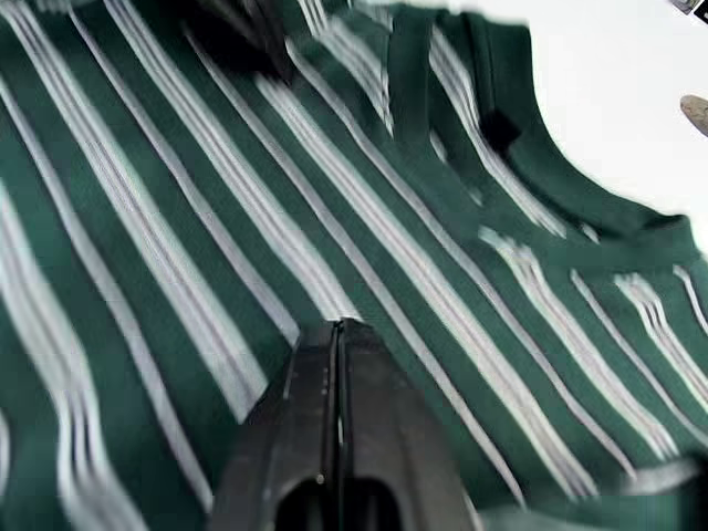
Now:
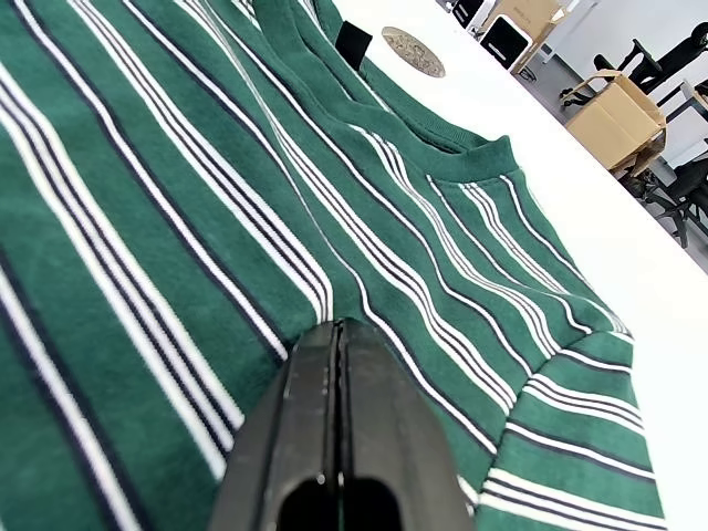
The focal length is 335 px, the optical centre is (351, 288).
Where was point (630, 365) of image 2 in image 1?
out of view
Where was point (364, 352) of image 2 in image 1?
on the gripper
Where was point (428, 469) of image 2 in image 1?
on the gripper
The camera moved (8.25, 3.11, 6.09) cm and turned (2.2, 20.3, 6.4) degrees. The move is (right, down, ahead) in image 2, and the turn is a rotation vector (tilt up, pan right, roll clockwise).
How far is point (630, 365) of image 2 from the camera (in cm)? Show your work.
In image 1: out of view, so can't triangulate
Depth by eye ≈ 14.6 cm
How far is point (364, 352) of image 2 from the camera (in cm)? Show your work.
In image 1: it moves with the camera, so can't triangulate
Depth by eye ≈ 7.8 cm
